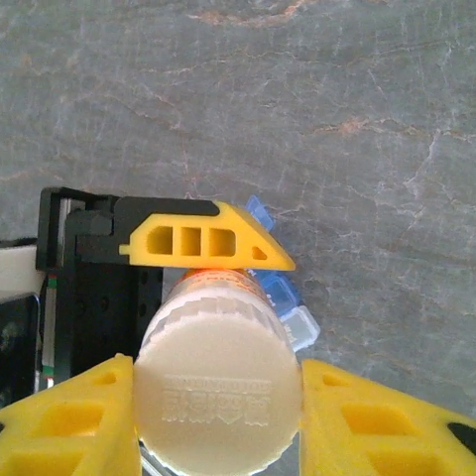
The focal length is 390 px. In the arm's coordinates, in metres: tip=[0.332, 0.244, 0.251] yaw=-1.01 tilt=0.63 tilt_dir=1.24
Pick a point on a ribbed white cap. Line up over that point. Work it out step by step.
Ribbed white cap: pixel (217, 392)
Where the gripper would land: (224, 380)
Offset right in the picture ~ 0.002 m
Offset up in the picture ~ 0.000 m
Picture right, in the arm's axes = (cos(yaw), sin(yaw)) = (cos(-1.01), sin(-1.01)) = (0.532, -0.847)
Picture up, in the arm's axes = (-sin(yaw), cos(yaw)) = (0.847, 0.532)
Move = offset right * picture right + offset up * picture up = 0.002 * (0.532, -0.847) + 0.000 * (0.847, 0.532) = (0.001, -0.002) m
Target = tip + move = (0.332, 0.244) + (0.001, -0.002) = (0.333, 0.242) m
Length of the move = sqrt(0.001**2 + (-0.002)**2) = 0.002 m
Lined up already (within 0.02 m)? 0.002 < 0.02, so yes
